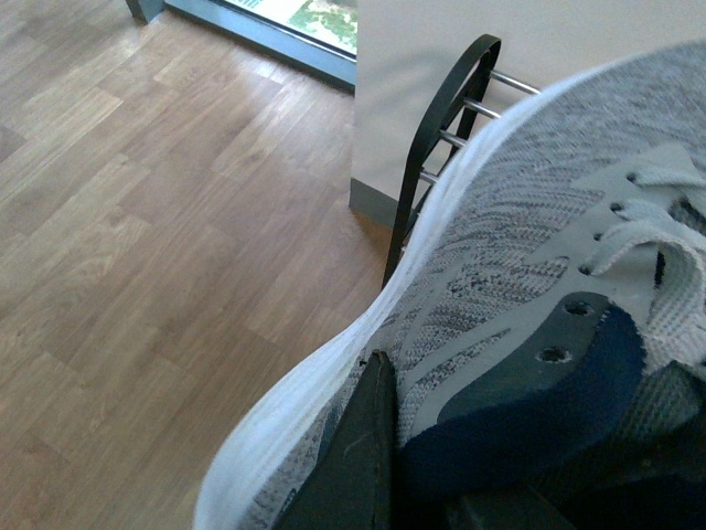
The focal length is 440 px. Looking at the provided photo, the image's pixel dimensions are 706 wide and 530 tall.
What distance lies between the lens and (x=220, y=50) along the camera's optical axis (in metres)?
1.209

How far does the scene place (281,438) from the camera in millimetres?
113

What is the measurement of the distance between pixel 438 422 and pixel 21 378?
98.1cm

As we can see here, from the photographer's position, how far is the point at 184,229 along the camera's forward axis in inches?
37.62

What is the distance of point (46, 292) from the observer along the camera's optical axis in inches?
34.82

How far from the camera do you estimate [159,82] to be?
1152 millimetres

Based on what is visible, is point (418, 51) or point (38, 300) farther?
point (38, 300)

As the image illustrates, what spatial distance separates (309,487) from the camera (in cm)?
6.1

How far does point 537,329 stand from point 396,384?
30mm

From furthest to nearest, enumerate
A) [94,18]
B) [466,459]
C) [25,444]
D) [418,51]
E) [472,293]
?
[94,18] > [25,444] > [418,51] > [472,293] > [466,459]

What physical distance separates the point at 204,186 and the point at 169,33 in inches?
22.04

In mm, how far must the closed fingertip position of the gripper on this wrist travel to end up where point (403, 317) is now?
11

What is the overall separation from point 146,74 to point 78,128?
23.0 cm

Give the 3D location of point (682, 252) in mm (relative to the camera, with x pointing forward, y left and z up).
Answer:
(74, -56, 3)

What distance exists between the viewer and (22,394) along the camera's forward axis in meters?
0.789

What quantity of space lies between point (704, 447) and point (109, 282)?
39.14 inches

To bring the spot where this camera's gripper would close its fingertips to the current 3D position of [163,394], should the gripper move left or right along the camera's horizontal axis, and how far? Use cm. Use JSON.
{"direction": "left", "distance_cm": 35.0}

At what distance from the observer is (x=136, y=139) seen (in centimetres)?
106.6

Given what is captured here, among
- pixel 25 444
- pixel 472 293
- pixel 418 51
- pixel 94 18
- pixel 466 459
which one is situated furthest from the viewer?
pixel 94 18

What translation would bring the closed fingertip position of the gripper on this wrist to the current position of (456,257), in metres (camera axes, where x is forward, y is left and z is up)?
(0.003, -0.016, 0.024)

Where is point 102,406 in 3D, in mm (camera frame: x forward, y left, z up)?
(781, 448, -243)

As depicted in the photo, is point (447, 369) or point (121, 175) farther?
point (121, 175)

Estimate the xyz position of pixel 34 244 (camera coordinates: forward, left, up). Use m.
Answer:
(0.934, 0.680, 0.056)

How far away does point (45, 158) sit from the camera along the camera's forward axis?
103.8cm

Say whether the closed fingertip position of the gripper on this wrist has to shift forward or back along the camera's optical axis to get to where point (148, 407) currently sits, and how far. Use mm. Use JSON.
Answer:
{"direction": "forward", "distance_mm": 680}

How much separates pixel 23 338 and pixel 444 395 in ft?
3.310

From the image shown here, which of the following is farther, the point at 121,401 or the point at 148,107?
the point at 148,107
